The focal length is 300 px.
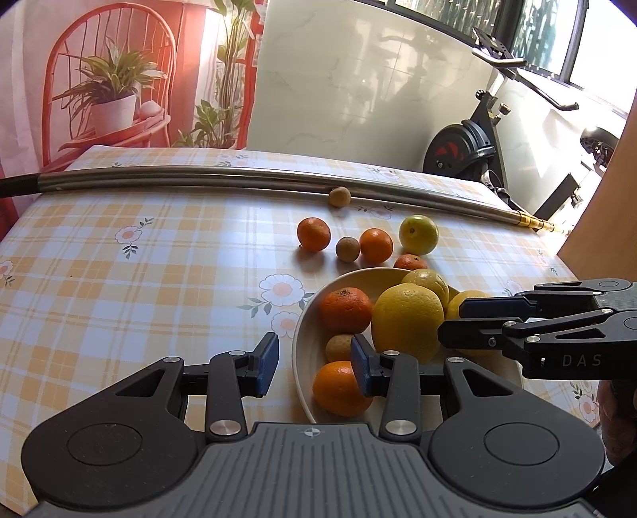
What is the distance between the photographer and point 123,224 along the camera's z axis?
0.920 feet

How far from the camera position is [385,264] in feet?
1.04

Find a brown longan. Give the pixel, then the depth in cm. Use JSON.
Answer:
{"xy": [347, 249], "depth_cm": 29.4}

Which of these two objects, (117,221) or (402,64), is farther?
(402,64)

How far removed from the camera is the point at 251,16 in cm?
77.6

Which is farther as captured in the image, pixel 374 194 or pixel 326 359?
pixel 374 194

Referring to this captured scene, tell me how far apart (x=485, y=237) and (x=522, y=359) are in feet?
1.21

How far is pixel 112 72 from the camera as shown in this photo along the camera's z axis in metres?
0.45

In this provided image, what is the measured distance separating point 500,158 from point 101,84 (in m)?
1.35

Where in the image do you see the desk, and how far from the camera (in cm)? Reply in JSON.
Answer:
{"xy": [159, 279], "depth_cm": 23.9}

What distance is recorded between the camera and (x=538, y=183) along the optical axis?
1.03 meters

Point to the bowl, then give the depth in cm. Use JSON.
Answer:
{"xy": [303, 339], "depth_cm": 19.8}

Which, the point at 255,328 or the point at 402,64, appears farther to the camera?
the point at 402,64

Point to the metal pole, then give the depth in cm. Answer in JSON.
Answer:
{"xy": [199, 175], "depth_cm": 35.0}

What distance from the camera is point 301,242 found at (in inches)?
11.62

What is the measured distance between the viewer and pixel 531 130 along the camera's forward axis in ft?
3.33

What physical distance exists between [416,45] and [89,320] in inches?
64.84

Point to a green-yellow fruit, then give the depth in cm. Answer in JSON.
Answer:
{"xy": [418, 234], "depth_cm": 31.8}

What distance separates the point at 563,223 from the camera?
2.019ft

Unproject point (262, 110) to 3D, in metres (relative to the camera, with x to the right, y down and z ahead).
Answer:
(-0.235, -0.743, 1.240)

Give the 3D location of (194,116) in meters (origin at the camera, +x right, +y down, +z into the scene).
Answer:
(-0.385, -0.499, 0.823)

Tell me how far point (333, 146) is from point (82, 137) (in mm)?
1211
